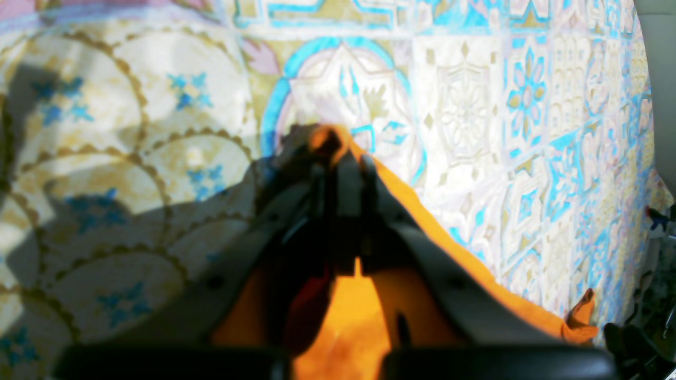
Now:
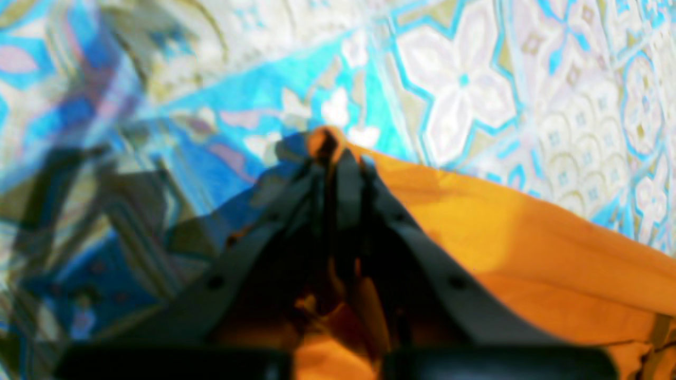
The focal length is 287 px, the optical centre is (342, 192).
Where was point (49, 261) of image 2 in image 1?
out of view
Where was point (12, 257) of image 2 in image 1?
out of view
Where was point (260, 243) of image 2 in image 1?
on the gripper
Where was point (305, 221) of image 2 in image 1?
on the gripper
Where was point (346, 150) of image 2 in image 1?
on the gripper
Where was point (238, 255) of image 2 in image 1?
on the gripper
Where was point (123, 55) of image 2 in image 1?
out of view
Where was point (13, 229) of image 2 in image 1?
out of view
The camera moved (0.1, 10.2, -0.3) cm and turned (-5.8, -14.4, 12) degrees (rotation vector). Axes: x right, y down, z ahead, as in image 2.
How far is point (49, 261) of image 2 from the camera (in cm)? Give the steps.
In image 1: out of view, so can't triangulate
Estimated depth ≈ 9.1 cm
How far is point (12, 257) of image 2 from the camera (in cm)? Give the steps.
In image 1: out of view, so can't triangulate
Estimated depth ≈ 8.7 cm
